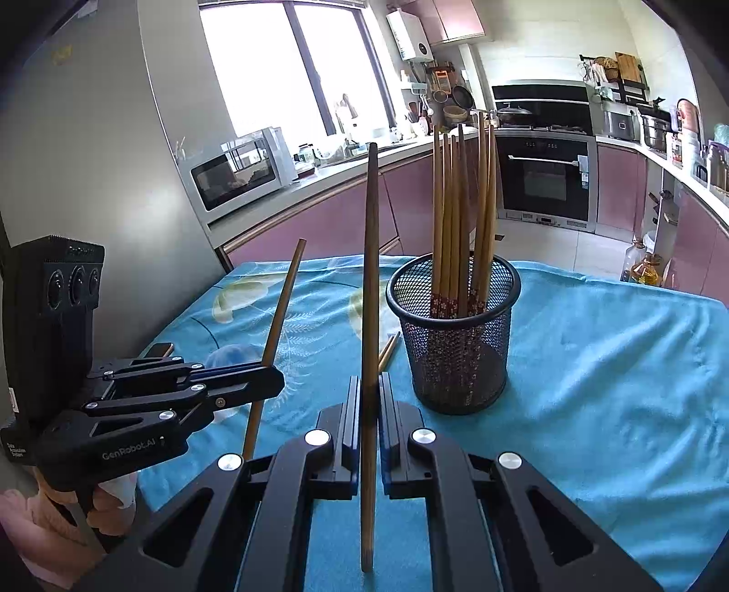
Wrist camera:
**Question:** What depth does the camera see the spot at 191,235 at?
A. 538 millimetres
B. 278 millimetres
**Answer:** A.

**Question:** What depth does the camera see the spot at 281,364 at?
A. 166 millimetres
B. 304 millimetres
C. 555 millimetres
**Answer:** B.

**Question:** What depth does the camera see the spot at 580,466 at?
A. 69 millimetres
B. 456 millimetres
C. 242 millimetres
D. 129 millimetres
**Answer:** D.

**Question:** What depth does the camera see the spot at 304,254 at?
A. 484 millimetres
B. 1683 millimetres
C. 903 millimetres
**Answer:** C.

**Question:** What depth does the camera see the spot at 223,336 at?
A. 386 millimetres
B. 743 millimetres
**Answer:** A.

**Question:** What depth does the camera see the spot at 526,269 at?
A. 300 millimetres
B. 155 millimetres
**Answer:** A.

